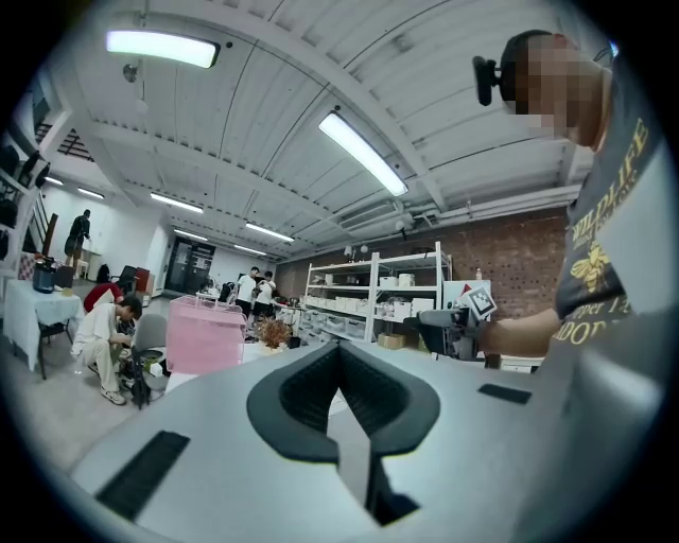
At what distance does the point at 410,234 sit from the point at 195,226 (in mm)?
6058

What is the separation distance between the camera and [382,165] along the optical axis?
54.28 inches

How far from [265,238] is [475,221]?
207.58 inches

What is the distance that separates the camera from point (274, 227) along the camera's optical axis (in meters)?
4.18

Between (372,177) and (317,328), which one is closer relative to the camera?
(372,177)

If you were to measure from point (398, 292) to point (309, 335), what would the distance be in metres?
1.95

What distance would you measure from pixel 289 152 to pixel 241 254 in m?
4.68

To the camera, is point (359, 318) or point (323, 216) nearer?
point (359, 318)

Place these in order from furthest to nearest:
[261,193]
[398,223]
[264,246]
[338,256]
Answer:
[264,246] → [338,256] → [261,193] → [398,223]

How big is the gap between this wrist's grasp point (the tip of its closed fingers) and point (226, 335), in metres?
0.68

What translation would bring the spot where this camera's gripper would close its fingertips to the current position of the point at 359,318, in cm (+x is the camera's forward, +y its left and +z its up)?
(246.4, -35.1, -79.4)

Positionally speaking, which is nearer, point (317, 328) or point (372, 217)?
point (372, 217)

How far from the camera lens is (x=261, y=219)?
371.4cm

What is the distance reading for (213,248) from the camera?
4.75 m

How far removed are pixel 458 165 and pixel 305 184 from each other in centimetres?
217.8

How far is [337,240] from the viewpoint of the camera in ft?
14.23

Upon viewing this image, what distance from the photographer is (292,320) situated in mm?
4156

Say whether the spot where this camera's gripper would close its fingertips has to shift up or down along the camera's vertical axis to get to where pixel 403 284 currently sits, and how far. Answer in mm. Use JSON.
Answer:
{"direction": "down", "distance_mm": 177}

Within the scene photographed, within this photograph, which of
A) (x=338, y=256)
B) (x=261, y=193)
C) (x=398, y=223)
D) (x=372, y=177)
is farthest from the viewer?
(x=338, y=256)

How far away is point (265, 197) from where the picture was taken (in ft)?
9.16

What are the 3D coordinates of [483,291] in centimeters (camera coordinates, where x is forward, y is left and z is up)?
(25.8, -29.7, -4.8)

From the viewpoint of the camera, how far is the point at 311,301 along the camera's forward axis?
3498 millimetres

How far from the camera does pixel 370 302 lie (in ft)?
7.54

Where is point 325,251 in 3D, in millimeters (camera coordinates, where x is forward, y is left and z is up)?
(4610, 358, 466)

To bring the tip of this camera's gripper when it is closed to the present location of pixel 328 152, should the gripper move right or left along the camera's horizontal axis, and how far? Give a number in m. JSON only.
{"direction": "left", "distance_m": 0.118}

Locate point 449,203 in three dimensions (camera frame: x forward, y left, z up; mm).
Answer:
(2216, -1839, 1068)

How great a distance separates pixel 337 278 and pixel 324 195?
6.377ft
